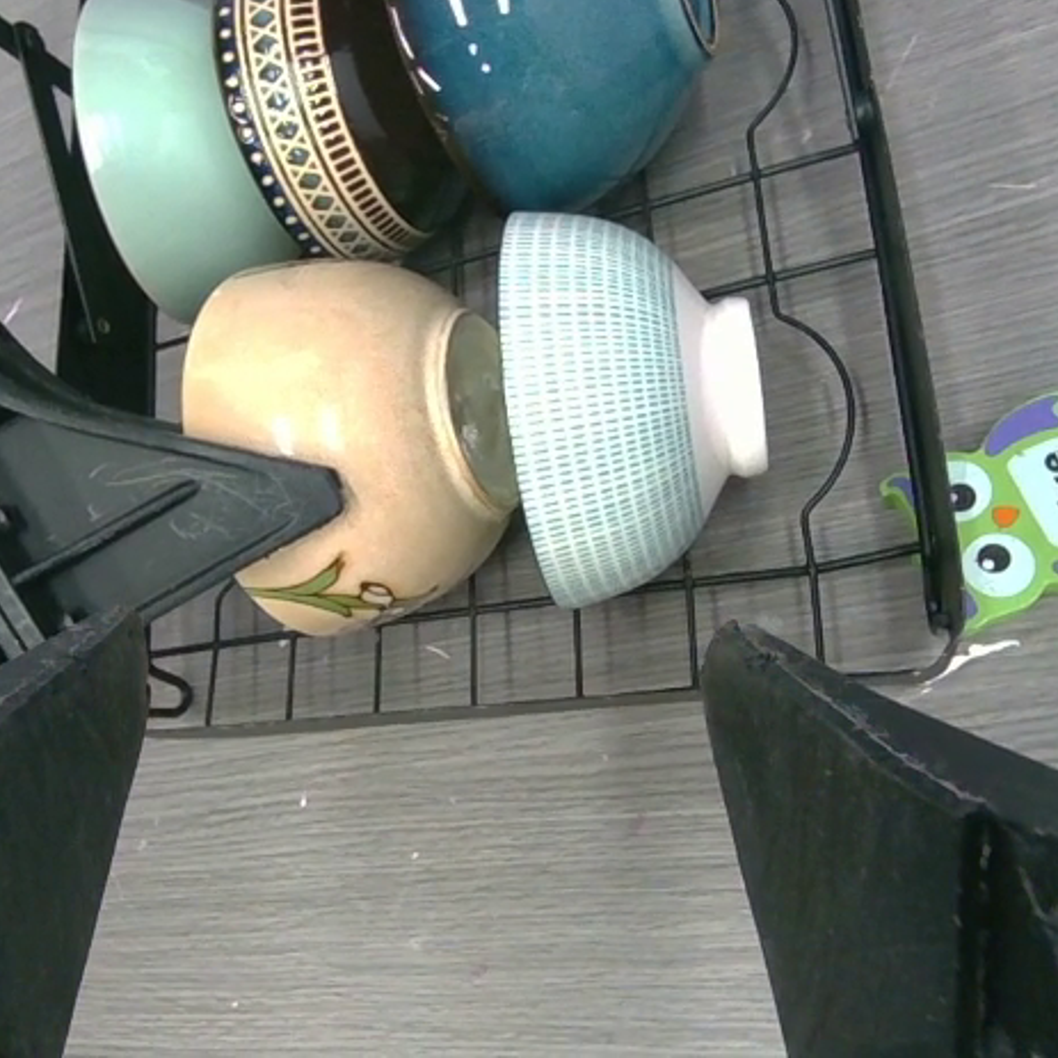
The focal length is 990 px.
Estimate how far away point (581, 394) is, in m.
0.230
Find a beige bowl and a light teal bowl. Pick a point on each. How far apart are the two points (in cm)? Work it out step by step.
Beige bowl: at (343, 362), depth ≈ 25.5 cm
Light teal bowl: at (195, 229), depth ≈ 32.5 cm
Offset in the image plane ≈ 7.8 cm
Depth offset = 32.5 - 25.5 = 7.0 cm
Distance = sqrt(offset in the image plane^2 + depth offset^2) = sqrt(7.8^2 + 7.0^2) = 10.5 cm
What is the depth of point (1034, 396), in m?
0.287
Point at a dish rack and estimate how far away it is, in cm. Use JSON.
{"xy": [115, 339], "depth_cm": 38.6}
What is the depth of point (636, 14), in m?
0.258
